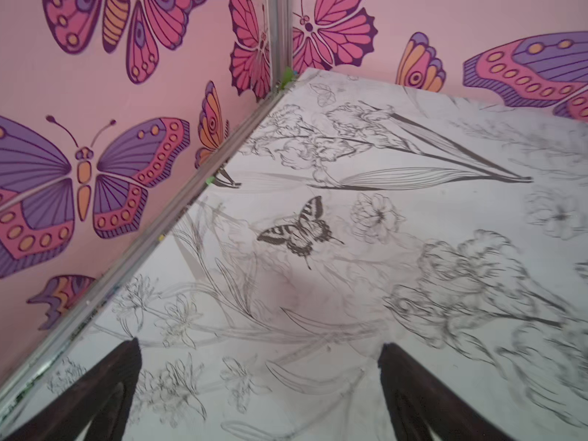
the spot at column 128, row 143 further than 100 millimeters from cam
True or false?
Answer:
true
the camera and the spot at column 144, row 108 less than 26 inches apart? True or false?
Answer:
true
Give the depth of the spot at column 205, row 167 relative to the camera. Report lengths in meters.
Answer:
The spot at column 205, row 167 sits about 0.386 meters away.
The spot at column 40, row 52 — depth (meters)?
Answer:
0.174 meters.
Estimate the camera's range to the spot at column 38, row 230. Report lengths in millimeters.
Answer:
The depth is 215 millimeters.
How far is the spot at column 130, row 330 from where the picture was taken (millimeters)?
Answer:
220 millimeters.
